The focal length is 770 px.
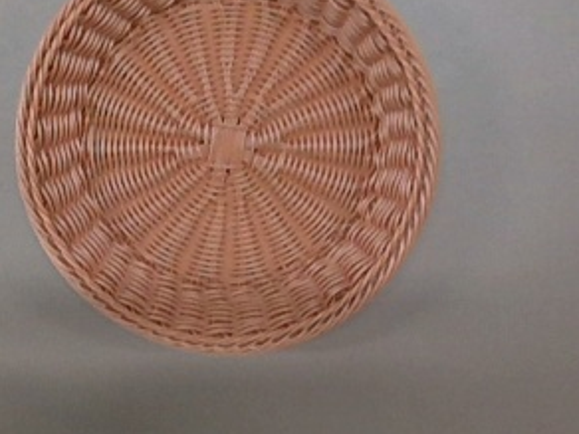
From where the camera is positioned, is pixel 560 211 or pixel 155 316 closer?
pixel 155 316

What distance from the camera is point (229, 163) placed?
1.886 ft

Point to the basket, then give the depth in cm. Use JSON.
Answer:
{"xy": [231, 137], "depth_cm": 57.2}

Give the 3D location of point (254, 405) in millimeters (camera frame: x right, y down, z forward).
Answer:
(-28, 151, 613)

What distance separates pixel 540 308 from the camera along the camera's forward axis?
0.615m

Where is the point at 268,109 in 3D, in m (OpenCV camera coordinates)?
(-0.016, -0.079, 0.569)

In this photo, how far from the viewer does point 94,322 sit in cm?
59.7

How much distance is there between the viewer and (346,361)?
612 millimetres

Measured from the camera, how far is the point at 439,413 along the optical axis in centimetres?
62.2

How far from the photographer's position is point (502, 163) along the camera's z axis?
1.964ft

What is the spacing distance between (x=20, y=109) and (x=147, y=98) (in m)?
0.093

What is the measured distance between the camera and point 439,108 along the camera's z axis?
0.591 meters

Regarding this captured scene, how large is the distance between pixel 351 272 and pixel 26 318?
257 millimetres

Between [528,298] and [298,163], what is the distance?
212 mm

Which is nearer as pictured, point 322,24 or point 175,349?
point 322,24

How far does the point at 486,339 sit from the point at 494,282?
4.7 centimetres

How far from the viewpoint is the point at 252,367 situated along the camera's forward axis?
60.9 centimetres
